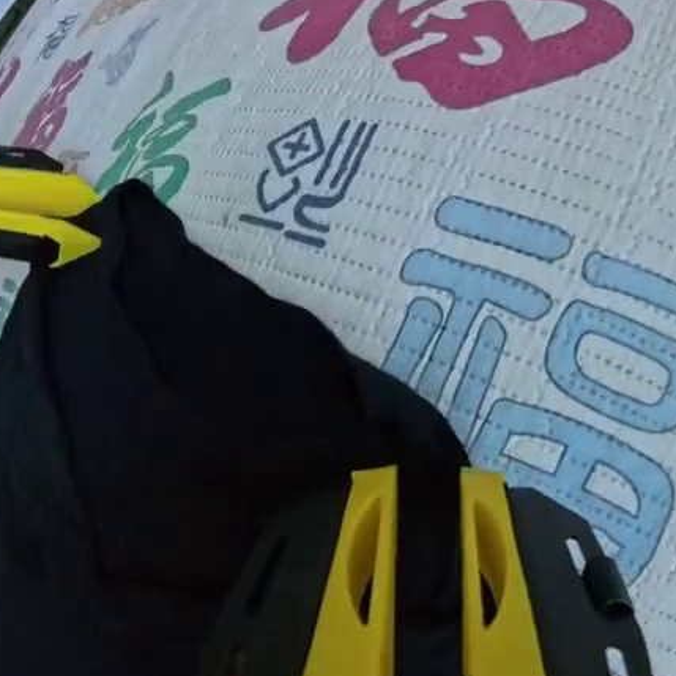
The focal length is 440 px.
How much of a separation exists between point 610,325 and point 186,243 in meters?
0.18

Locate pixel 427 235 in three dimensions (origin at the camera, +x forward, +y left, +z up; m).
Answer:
(0.160, -0.031, 0.038)

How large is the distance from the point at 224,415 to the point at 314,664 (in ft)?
0.42

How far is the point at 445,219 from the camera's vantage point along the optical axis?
0.520 ft

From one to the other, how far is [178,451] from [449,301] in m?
0.12

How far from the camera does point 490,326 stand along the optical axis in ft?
0.47

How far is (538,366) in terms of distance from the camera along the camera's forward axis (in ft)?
0.45

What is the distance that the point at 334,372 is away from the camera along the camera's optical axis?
16.4 centimetres

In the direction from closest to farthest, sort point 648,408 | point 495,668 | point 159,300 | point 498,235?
point 495,668 < point 648,408 < point 498,235 < point 159,300

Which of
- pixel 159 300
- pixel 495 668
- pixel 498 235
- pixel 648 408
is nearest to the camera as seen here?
pixel 495 668

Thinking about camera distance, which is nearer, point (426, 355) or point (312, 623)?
point (312, 623)

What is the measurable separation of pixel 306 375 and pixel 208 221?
0.09 meters

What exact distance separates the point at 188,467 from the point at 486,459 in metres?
0.12

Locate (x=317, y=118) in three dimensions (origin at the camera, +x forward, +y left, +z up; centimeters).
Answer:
(19.1, 1.2, 9.6)

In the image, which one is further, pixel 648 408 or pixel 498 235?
pixel 498 235

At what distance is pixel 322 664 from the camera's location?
2.28 inches

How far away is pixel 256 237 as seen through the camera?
19.1 cm

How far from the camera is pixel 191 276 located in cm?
19.9

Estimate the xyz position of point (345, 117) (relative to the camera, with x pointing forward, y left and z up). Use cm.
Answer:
(18.6, 0.0, 9.4)

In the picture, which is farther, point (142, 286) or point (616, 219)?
point (142, 286)

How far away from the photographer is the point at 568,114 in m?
0.15

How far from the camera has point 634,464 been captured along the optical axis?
0.12 meters

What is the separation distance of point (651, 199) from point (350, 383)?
12.6 centimetres
